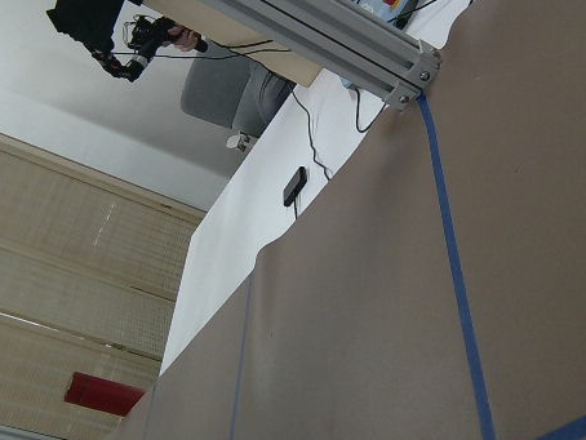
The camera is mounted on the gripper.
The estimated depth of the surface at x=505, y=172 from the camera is 43.0 centimeters.
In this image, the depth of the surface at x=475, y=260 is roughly 42.5 centimeters.
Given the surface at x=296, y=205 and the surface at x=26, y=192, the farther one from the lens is the surface at x=26, y=192.
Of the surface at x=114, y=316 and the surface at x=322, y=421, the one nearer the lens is the surface at x=322, y=421.
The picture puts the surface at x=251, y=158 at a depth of 157.9 centimeters.
